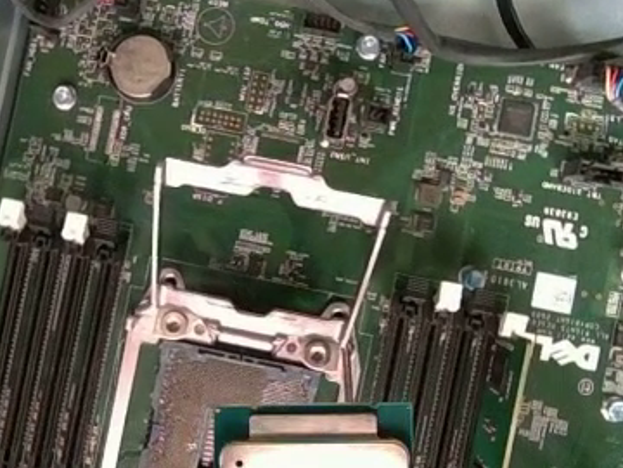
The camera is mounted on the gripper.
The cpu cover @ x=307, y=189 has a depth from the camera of 0.219 m.
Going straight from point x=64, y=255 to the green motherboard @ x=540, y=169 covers 0.156 m.
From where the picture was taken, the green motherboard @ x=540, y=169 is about 0.226 m away.
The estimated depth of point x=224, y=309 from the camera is 0.208 m.
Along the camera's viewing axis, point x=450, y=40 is 0.215 m out.
